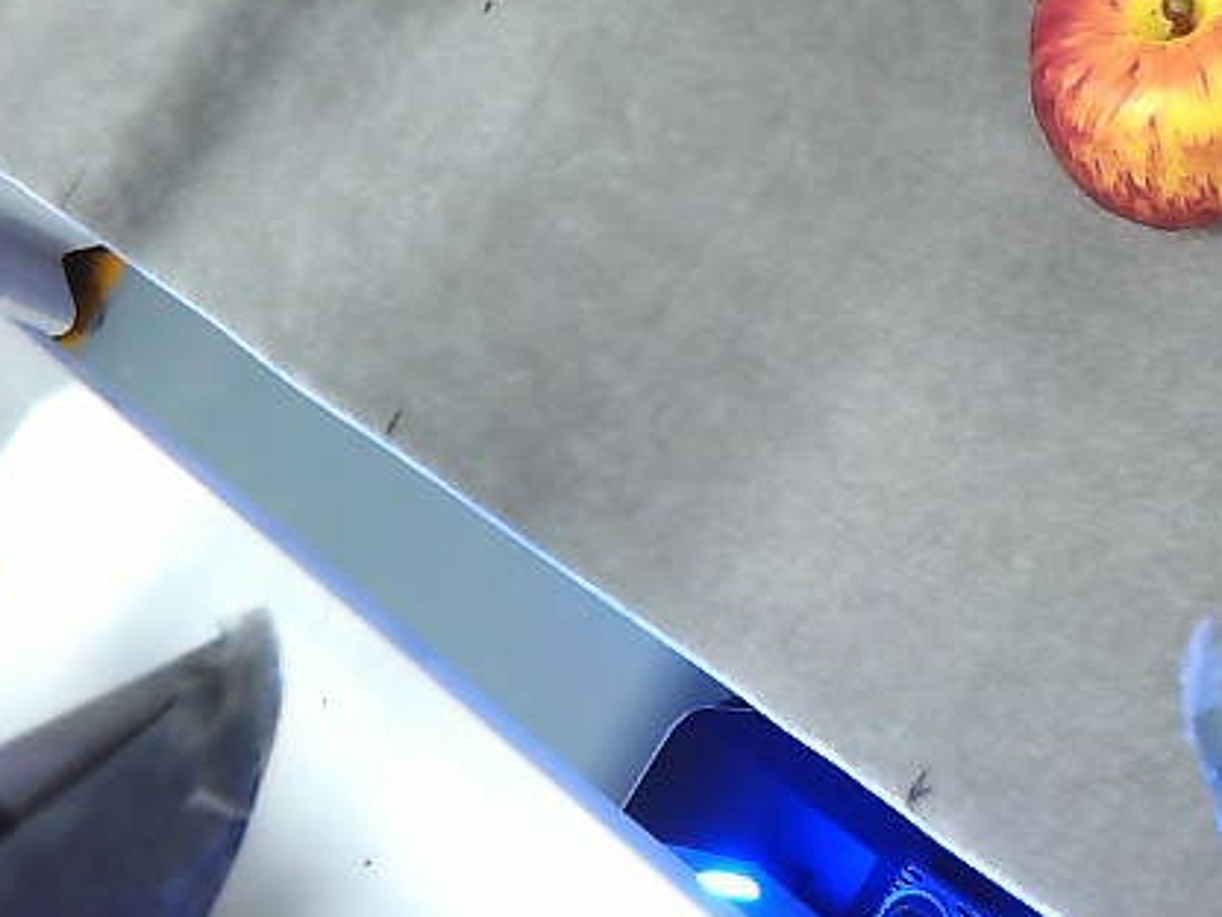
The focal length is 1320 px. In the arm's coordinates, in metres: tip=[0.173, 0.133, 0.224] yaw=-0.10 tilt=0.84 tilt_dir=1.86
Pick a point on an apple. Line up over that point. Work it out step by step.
Apple: pixel (1185, 60)
Where the gripper would land: (1088, 829)
Offset right in the image ≈ 0.048 m
Offset up in the image ≈ 0.158 m
Image right, in the arm's axes = (cos(yaw), sin(yaw)) = (cos(-0.10), sin(-0.10)) = (0.995, -0.100)
Image up, in the arm's axes = (-sin(yaw), cos(yaw)) = (0.100, 0.995)
Move = offset right · image right + offset up · image up = 0.048 · (0.995, -0.100) + 0.158 · (0.100, 0.995) = (0.064, 0.152) m
Target = tip + move = (0.173, 0.133) + (0.064, 0.152) = (0.237, 0.285) m
Distance to move = √(0.064² + 0.152²) = 0.165 m
Lined up before moving (within 0.02 m)? 0.165 ≥ 0.02, so no
